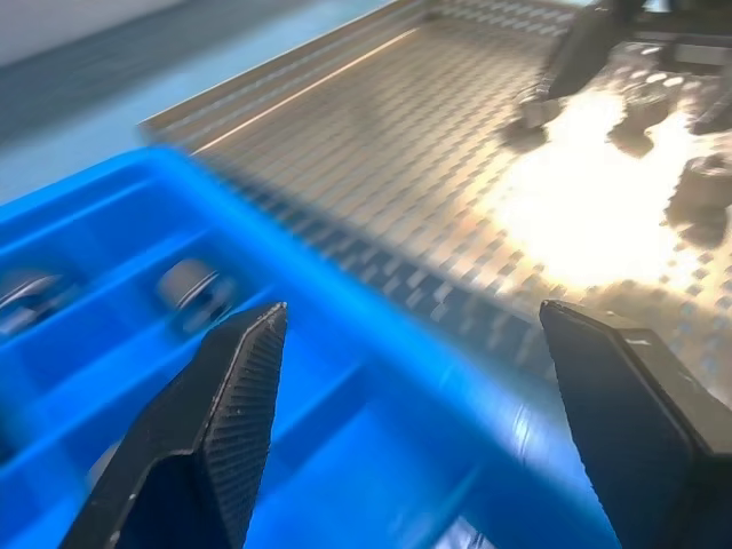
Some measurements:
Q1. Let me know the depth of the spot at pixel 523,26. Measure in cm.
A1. 46.8

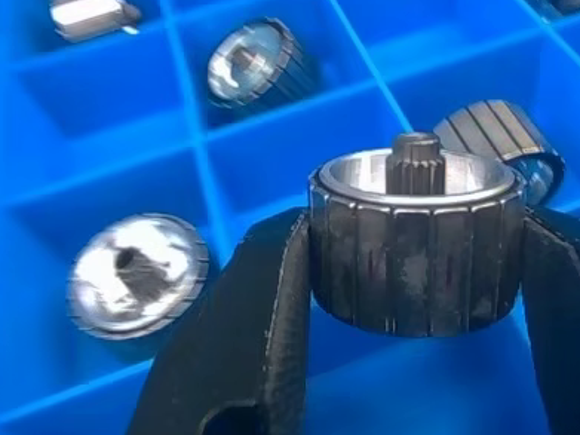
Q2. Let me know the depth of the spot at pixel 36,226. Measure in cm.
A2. 15.8

